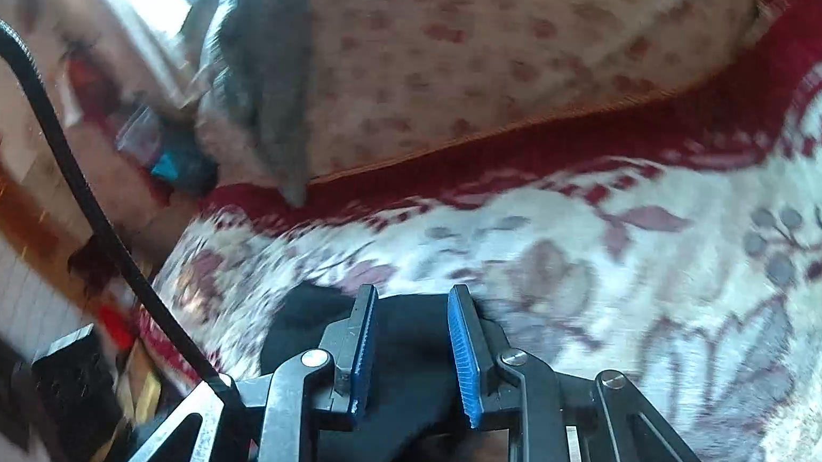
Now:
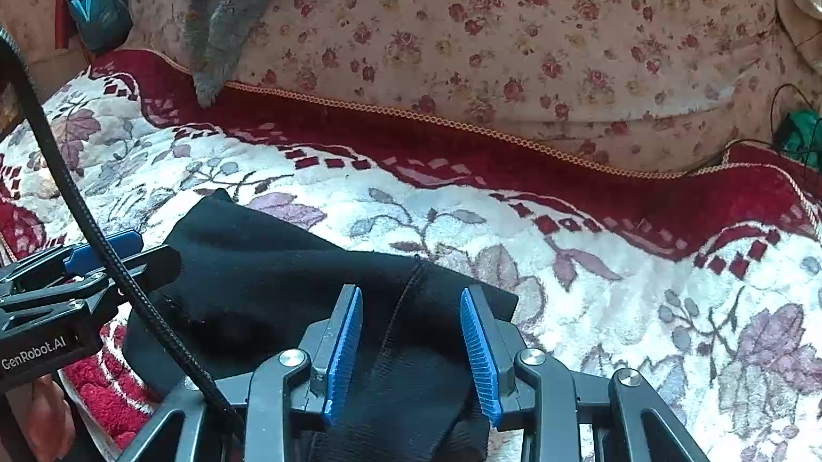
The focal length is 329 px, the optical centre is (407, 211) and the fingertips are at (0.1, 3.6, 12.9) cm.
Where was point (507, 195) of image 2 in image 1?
[555, 180]
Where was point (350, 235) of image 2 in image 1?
[414, 279]
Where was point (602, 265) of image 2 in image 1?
[664, 214]
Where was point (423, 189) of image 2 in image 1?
[478, 210]
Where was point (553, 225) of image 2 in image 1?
[603, 191]
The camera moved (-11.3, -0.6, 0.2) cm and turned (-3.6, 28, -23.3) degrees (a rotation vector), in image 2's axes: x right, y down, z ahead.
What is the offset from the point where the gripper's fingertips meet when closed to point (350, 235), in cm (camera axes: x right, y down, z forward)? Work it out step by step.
Match in image 1: (414, 279)
Lens distortion: small
With the camera's turn undone = (414, 279) rotated by (3.6, -28, 23.3) degrees = (218, 227)
Parallax in x = 218 - 350 = -132 px
Pixels from centre = 218 - 407 = -189 px
Depth = (focal length · move right - pixels from centre · move ahead) / parallax = (329 · (-11.3) - (-189) · 0.2) / (-132) = (-3717.7 - (-37.8)) / (-132) = -3679.9 / (-132) = 27.9 cm
Right of the camera ≈ -5.0 cm
Down from the camera ≈ 2.0 cm
From the fingertips = (right, down, depth) - fingertips = (-5.0, 2.0, 27.9) - (0.1, 3.6, 12.9) = (-5.1, -1.6, 15.0) cm
Between the fingers? no
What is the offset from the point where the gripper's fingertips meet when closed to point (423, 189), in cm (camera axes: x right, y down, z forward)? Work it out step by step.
Match in image 1: (478, 210)
Lens distortion: small
With the camera's turn undone = (478, 210) rotated by (3.6, -28, 23.3) degrees = (317, 185)
Parallax in x = 317 - 423 = -106 px
Pixels from centre = 317 - 407 = -90 px
Depth = (focal length · move right - pixels from centre · move ahead) / parallax = (329 · (-11.3) - (-90) · 0.2) / (-106) = (-3717.7 - (-18)) / (-106) = -3699.7 / (-106) = 34.9 cm
Right of the camera = (x - centre x) · depth / focal length = (423 - 407) · 34.9 / 329 = 1.7 cm
Down from the camera = (y - centre y) · depth / focal length = (189 - 211) · 34.9 / 329 = -2.3 cm
From the fingertips = (right, down, depth) - fingertips = (1.7, -2.3, 34.9) - (0.1, 3.6, 12.9) = (1.6, -5.9, 22.0) cm
Between the fingers? no
